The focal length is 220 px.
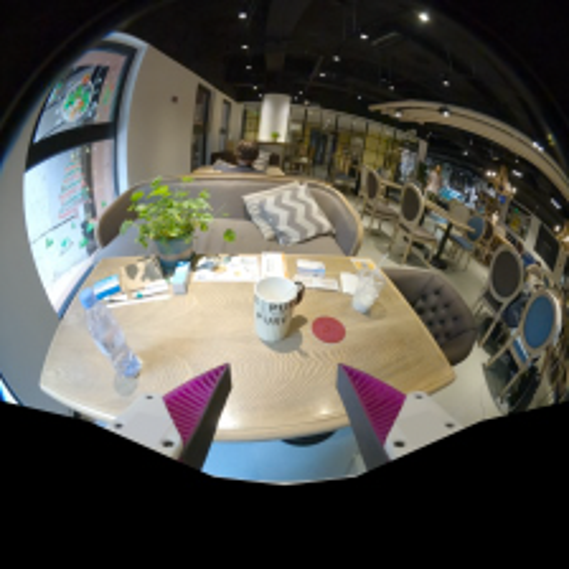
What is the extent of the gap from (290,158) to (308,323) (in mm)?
5592

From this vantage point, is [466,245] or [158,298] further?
[466,245]

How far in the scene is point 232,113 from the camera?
4.643m

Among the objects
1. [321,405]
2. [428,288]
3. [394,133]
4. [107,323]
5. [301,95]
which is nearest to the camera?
[107,323]

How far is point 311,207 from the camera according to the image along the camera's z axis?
4.733 feet

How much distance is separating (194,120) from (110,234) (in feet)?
9.895

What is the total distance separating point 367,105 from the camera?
4228 millimetres

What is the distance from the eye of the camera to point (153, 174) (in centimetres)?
191.2

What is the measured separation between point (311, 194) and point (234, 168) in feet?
2.311

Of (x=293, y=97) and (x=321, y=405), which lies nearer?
(x=321, y=405)

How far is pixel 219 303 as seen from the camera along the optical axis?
58.3cm

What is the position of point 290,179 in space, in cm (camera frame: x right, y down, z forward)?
(3.8, -80.7, 158.9)

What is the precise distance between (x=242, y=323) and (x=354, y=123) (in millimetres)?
6914

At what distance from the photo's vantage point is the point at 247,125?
5419mm

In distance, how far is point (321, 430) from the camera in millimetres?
341

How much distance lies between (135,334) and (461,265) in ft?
14.137

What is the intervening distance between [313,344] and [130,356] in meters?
0.416

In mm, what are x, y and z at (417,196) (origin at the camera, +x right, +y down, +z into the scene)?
(1457, -955, 1994)

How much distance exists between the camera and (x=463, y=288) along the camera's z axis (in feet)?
7.743

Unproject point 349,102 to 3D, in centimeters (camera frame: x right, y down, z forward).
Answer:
(170.3, -485.0, 424.0)

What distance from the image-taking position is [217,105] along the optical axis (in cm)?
346.1

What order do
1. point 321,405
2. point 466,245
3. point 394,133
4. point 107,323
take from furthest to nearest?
point 394,133, point 466,245, point 321,405, point 107,323

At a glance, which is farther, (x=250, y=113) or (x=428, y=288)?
(x=250, y=113)
